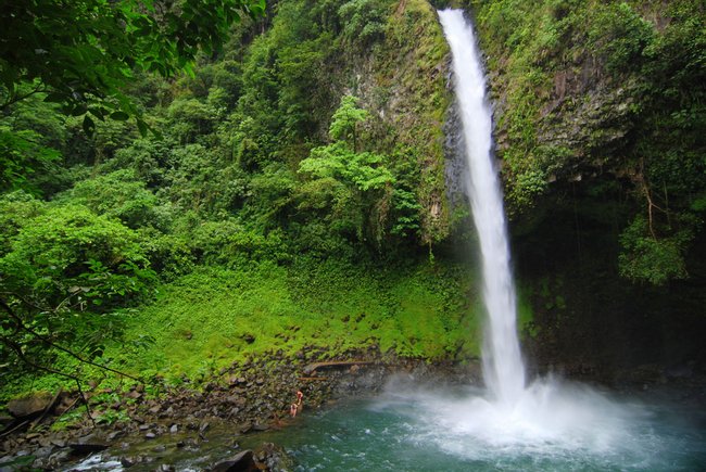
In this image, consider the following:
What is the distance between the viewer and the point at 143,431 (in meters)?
6.99

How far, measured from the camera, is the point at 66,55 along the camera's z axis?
4.41 ft

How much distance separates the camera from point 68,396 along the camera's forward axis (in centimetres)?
765

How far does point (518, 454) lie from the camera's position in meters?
6.43

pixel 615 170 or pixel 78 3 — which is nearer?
pixel 78 3

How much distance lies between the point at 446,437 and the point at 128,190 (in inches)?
456

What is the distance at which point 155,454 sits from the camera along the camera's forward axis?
6.18 metres

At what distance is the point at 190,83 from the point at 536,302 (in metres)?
19.8

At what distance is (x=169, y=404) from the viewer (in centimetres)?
781

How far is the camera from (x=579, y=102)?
25.9 feet

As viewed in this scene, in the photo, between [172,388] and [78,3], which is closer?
[78,3]

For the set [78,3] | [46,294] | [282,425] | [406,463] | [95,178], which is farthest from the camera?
[95,178]

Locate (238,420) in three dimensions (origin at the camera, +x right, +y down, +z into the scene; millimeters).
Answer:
(-2245, 3618, 7488)

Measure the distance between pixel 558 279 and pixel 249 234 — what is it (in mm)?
9392

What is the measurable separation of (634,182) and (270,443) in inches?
336

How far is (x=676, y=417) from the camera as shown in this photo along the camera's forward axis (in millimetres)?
8031

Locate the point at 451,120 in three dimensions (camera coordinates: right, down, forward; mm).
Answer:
(2691, -3152, 10461)

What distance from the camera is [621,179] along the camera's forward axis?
7898mm

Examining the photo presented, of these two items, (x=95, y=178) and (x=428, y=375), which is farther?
(x=95, y=178)

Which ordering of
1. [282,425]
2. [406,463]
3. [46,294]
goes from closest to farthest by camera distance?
1. [46,294]
2. [406,463]
3. [282,425]

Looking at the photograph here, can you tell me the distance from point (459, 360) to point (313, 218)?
6.41 m

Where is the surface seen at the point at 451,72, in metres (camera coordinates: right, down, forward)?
(2.79, -4.65, 10.84)

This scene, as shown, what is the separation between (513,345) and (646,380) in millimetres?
3239
